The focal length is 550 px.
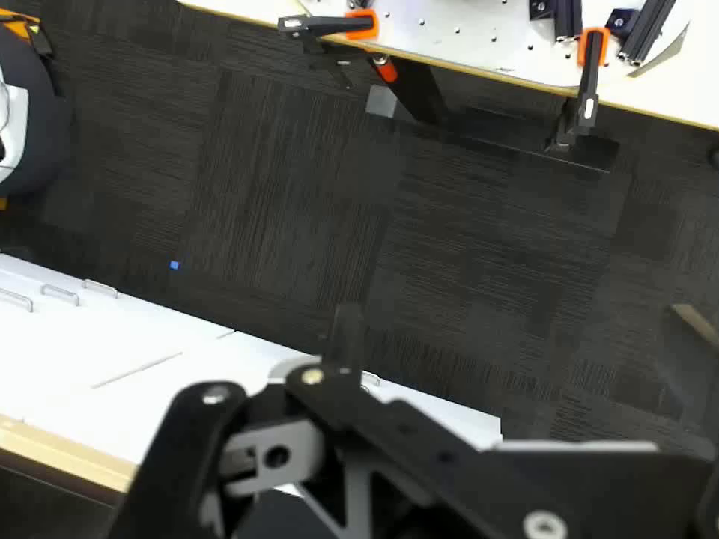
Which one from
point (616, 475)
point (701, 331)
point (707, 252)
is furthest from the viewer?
point (707, 252)

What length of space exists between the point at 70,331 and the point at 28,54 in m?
0.892

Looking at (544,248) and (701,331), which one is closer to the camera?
(701,331)

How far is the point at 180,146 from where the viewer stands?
1.748m

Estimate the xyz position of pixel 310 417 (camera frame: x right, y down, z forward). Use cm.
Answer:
(-1.0, 2.9, 11.0)

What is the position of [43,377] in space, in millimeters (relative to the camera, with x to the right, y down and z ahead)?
(-562, 194, 1041)

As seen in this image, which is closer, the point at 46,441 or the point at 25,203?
the point at 46,441

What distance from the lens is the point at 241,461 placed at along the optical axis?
109 millimetres

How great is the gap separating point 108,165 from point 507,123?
1239 mm

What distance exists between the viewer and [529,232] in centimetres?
149.9

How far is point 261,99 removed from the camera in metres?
1.668

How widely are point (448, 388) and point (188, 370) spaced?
2.426ft

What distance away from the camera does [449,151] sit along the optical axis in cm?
153.5

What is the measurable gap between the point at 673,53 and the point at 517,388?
3.720 feet

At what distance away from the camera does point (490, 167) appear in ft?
4.950

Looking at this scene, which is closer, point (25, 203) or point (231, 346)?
point (231, 346)

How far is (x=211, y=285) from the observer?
5.797ft

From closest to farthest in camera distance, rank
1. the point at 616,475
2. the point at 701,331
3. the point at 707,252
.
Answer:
the point at 616,475, the point at 701,331, the point at 707,252

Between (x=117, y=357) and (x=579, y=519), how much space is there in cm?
128.1

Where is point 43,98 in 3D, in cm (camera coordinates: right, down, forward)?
(-92.2, -50.4, 171.1)

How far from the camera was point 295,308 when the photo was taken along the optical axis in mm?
1703

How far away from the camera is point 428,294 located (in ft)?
5.224

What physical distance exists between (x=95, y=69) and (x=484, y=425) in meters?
1.589
